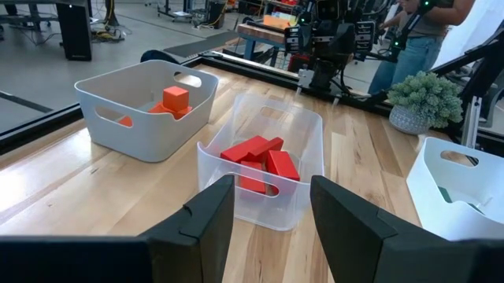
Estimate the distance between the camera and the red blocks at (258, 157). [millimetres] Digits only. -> 382
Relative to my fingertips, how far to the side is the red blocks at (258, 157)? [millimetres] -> 4 to the left
